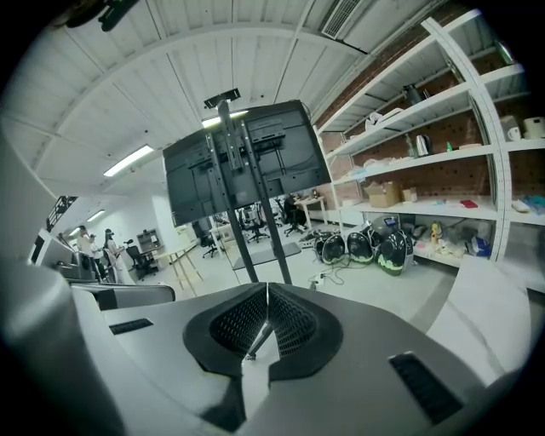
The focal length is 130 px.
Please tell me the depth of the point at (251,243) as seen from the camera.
360 cm
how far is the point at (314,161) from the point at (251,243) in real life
312 cm
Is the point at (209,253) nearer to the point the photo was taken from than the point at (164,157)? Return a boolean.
false
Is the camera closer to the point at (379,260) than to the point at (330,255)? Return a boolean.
true
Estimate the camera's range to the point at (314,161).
78 cm
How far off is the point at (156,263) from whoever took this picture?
319 cm
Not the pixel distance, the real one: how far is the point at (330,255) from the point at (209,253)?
344 cm
